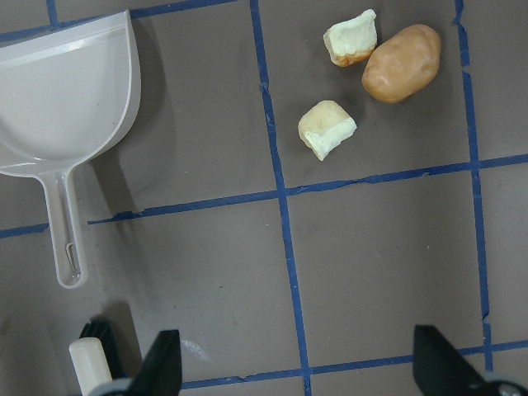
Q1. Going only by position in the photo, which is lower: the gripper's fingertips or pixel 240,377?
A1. pixel 240,377

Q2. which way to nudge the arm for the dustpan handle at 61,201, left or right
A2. left

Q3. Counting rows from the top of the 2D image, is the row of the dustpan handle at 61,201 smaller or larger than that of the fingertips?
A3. smaller

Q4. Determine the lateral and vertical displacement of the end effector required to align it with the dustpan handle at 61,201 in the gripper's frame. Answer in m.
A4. left by 0.235 meters, up by 0.025 meters

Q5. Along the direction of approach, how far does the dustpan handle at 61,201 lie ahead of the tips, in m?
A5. about 0.260 meters

